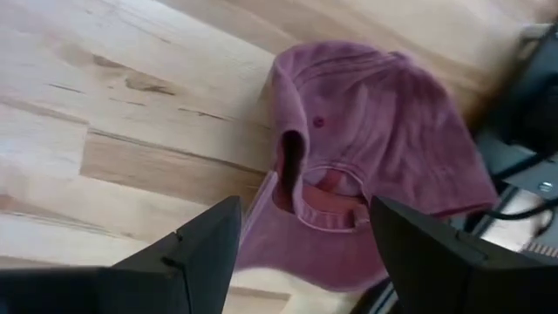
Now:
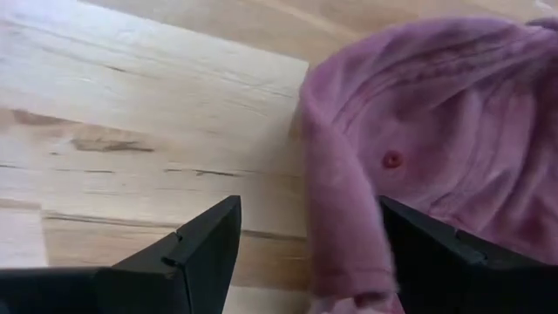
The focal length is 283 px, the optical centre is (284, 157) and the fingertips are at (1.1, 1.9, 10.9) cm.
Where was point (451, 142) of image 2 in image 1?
[350, 112]
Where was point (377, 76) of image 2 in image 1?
[311, 67]
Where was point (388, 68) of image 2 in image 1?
[317, 64]
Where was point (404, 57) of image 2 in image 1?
[325, 59]
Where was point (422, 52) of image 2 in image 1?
[334, 58]
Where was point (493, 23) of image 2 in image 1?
[367, 47]
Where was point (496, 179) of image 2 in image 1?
[376, 140]
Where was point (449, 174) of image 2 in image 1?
[349, 132]
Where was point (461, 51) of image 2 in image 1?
[353, 60]
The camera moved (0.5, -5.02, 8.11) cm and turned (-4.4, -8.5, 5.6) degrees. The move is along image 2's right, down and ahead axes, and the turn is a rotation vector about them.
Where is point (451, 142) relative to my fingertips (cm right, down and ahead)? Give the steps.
In image 1: (350, 112)
Lens distortion: small
Without the rotation = (350, 112) rotated by (4.4, 8.5, -5.6) degrees = (391, 78)
Disparity in y = 78 - 142 = -64 px
Pixels from centre = 78 - 157 = -79 px
Depth = (focal length * move down - pixels from centre * move ahead) / disparity = (283 * (-5.02) - (-79) * 8.11) / (-64) = (-1420.66 - (-640.69)) / (-64) = -779.97 / (-64) = 12.2 cm
Right of the camera = (x - centre x) * depth / focal length = (451 - 284) * 12.2 / 283 = 7.2 cm
Down from the camera = (y - centre y) * depth / focal length = (142 - 157) * 12.2 / 283 = -0.6 cm
From the fingertips = (right, down, depth) - fingertips = (7.2, -0.6, 12.2) - (1.1, 1.9, 10.9) = (6.1, -2.5, 1.3) cm
Would closing now pinch that exact spot? no
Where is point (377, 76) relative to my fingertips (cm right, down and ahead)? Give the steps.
In image 1: (311, 67)
Lens distortion: small
Without the rotation = (311, 67) rotated by (4.4, 8.5, -5.6) degrees = (345, 35)
Disparity in y = 35 - 76 = -41 px
Pixels from centre = 35 - 157 = -122 px
Depth = (focal length * move down - pixels from centre * move ahead) / disparity = (283 * (-5.02) - (-122) * 8.11) / (-41) = (-1420.66 - (-989.42)) / (-41) = -431.24 / (-41) = 10.5 cm
Right of the camera = (x - centre x) * depth / focal length = (377 - 284) * 10.5 / 283 = 3.5 cm
Down from the camera = (y - centre y) * depth / focal length = (76 - 157) * 10.5 / 283 = -3.0 cm
From the fingertips = (right, down, depth) - fingertips = (3.5, -3.0, 10.5) - (1.1, 1.9, 10.9) = (2.4, -4.9, -0.4) cm
Would closing now pinch that exact spot? no
